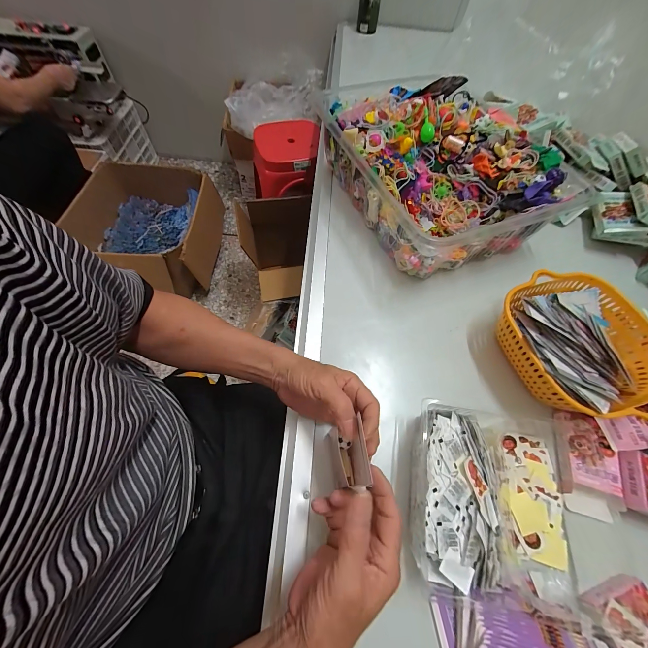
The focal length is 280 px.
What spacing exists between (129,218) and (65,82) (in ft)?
1.624

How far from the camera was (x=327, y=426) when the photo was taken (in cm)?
37.7

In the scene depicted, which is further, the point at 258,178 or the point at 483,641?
the point at 258,178

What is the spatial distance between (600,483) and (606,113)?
2.693ft

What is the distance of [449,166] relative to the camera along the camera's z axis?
0.508 metres

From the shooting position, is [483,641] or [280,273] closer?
[483,641]

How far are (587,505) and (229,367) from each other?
477mm

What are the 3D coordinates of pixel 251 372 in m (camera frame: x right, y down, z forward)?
(-0.091, 0.062, 0.351)

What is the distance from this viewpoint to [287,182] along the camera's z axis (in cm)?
104.4

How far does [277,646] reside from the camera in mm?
223

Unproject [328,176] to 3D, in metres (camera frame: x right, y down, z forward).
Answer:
(0.010, -0.352, 0.662)

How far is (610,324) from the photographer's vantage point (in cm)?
42.4

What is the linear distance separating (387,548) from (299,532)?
0.406 ft

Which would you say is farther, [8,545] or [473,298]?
[473,298]

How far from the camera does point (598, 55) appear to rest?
2.108 ft

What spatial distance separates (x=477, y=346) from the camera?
1.472 feet

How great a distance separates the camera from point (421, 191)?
0.505 meters

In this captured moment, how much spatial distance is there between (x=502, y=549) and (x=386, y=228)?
0.462 metres

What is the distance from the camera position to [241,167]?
1328mm

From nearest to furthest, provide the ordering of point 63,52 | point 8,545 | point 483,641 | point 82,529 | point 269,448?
point 8,545, point 82,529, point 483,641, point 269,448, point 63,52

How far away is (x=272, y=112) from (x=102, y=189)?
33.01 inches

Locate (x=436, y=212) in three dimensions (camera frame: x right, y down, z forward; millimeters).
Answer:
(209, -206, 516)

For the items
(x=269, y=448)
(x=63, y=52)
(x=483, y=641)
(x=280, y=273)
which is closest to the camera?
(x=483, y=641)
